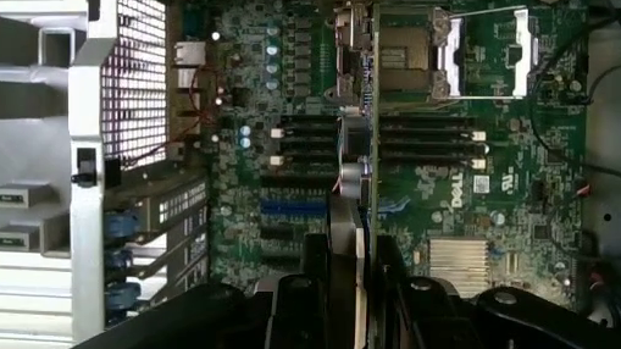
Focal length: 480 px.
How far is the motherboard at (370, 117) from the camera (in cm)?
35.7
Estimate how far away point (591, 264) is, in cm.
35.3
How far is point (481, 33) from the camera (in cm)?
35.6
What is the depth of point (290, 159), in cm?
36.9
